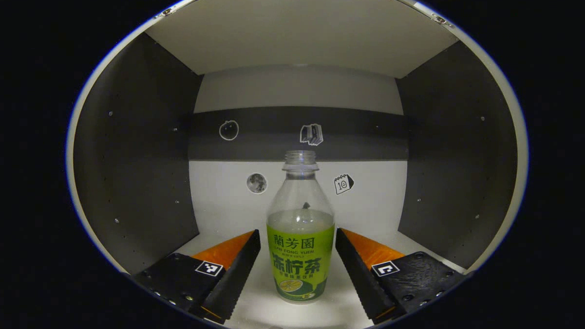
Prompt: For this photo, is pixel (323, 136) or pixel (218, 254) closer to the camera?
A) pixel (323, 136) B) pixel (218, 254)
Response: B) pixel (218, 254)

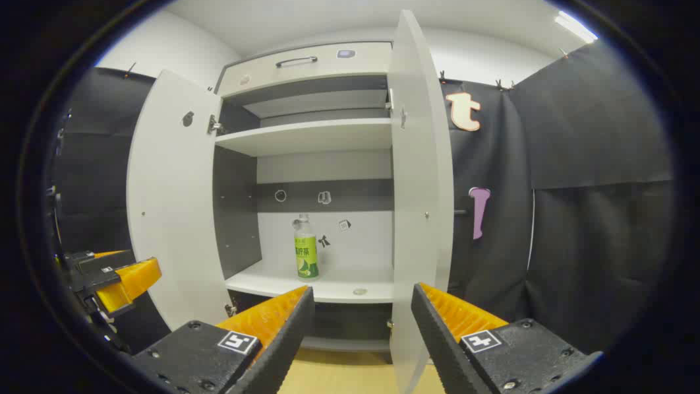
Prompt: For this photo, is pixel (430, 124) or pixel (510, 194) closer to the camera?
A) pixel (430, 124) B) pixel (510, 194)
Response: A) pixel (430, 124)

